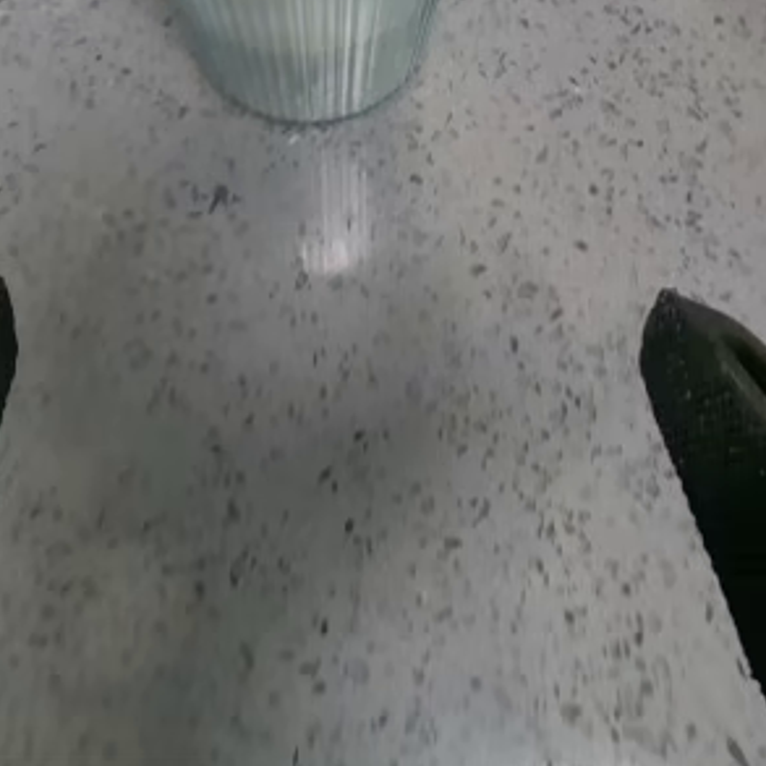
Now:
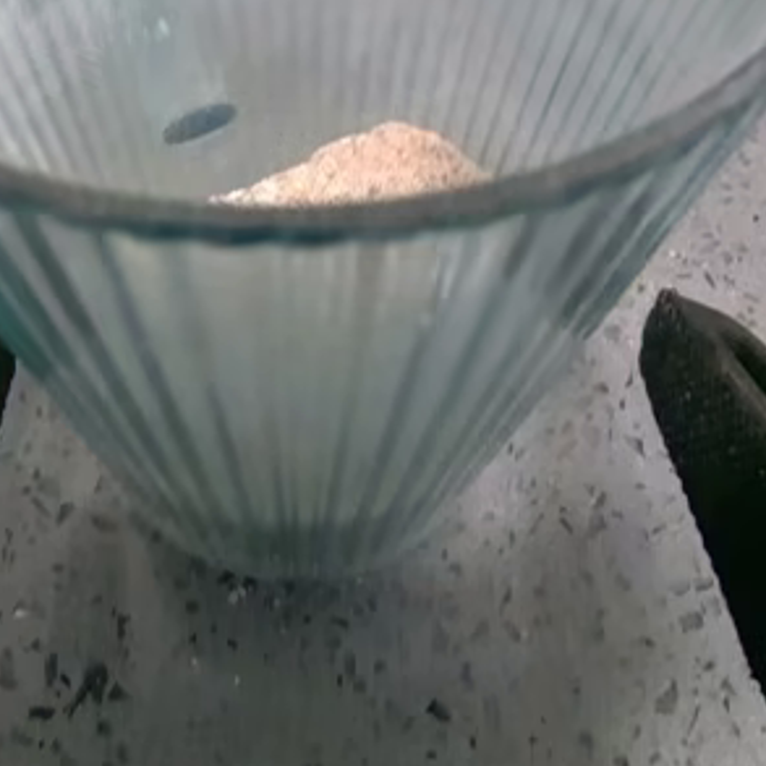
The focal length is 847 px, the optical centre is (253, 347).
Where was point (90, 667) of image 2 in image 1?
[217, 189]
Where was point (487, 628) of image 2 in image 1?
[439, 135]
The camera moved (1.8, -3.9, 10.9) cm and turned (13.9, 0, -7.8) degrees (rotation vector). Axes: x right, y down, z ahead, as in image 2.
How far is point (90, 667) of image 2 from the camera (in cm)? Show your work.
Match in image 1: (217, 189)
Lens distortion: small
With the camera's turn undone = (217, 189) rotated by (-13.9, 0, 7.8) degrees = (225, 392)
Shift in y = 392 - 667 = -275 px
Pixels from centre = 392 - 347 = 45 px
Depth = (focal length * move down - pixels from centre * move ahead) / shift = (847 * (-3.9) - 45 * 10.9) / (-275) = (-3303.3 - 490.5) / (-275) = -3793.8 / (-275) = 13.8 cm
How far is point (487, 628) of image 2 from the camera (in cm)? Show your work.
Match in image 1: (439, 135)
Lens distortion: small
With the camera's turn undone = (439, 135) rotated by (-13.9, 0, 7.8) degrees = (447, 370)
Shift in y = 370 - 628 = -258 px
Pixels from centre = 370 - 347 = 23 px
Depth = (focal length * move down - pixels from centre * move ahead) / shift = (847 * (-3.9) - 23 * 10.9) / (-258) = (-3303.3 - 250.7) / (-258) = -3554 / (-258) = 13.8 cm
